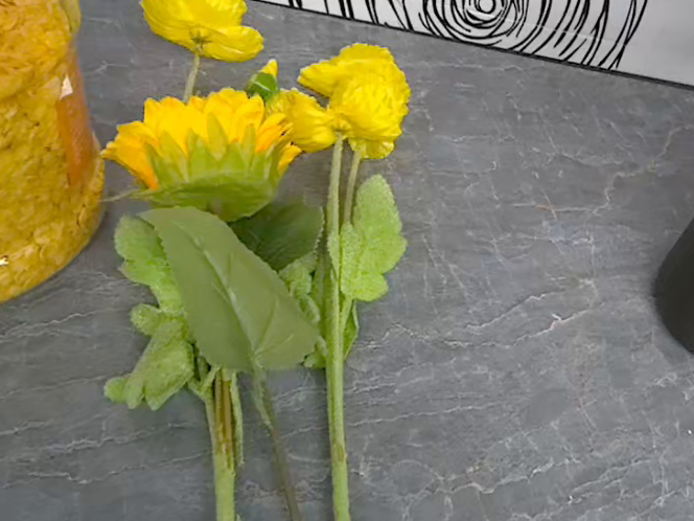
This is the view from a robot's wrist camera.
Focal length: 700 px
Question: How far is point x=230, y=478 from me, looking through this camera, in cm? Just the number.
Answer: 36.5

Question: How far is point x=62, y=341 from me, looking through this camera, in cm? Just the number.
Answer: 41.5

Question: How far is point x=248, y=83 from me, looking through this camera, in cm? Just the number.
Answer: 49.4

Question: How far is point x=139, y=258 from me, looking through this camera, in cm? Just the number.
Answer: 40.3

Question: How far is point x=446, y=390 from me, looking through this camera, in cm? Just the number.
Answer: 40.7

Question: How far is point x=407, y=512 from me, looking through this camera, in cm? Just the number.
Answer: 36.8

